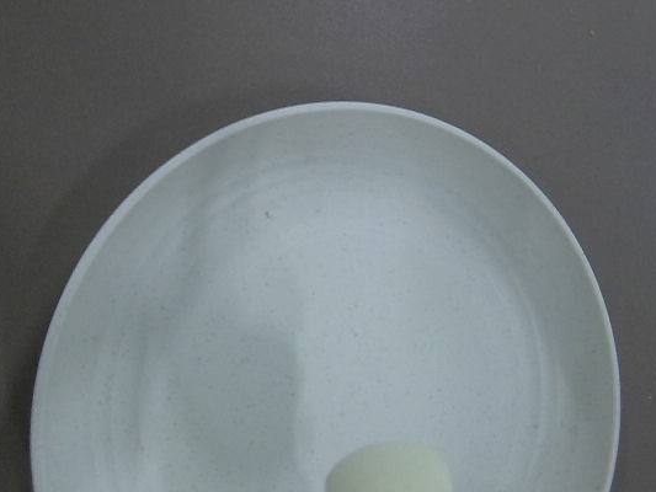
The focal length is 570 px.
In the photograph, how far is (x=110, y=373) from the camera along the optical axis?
0.567 ft

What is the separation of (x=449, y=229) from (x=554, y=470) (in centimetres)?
10.0

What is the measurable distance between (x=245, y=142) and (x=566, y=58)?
0.530 feet

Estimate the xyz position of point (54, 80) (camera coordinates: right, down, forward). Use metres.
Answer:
(-0.088, -0.054, 0.188)

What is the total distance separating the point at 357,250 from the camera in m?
0.21

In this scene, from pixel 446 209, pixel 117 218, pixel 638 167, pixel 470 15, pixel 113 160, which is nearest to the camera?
pixel 117 218

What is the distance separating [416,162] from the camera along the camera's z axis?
20.7cm

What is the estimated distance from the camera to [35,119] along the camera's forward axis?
185 millimetres

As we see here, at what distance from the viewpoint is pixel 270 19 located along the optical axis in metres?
0.21

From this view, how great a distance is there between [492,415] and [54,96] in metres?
0.19

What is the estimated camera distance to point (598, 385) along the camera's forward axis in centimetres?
21.4

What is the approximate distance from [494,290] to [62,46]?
0.18 m

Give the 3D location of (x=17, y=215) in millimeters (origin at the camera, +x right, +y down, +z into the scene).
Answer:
(-96, -9, 180)

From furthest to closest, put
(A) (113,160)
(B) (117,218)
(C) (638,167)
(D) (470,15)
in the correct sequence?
(C) (638,167), (D) (470,15), (A) (113,160), (B) (117,218)

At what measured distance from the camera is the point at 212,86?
8.00 inches

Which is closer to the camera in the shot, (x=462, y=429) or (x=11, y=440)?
(x=11, y=440)

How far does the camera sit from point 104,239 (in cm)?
16.1

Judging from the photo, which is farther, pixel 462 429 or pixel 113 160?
pixel 462 429

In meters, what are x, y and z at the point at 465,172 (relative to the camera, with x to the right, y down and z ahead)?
(0.051, -0.027, 0.208)

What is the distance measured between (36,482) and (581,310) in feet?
0.61

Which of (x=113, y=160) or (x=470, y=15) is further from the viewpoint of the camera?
(x=470, y=15)

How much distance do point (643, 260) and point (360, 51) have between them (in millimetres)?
159

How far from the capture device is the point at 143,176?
0.19m
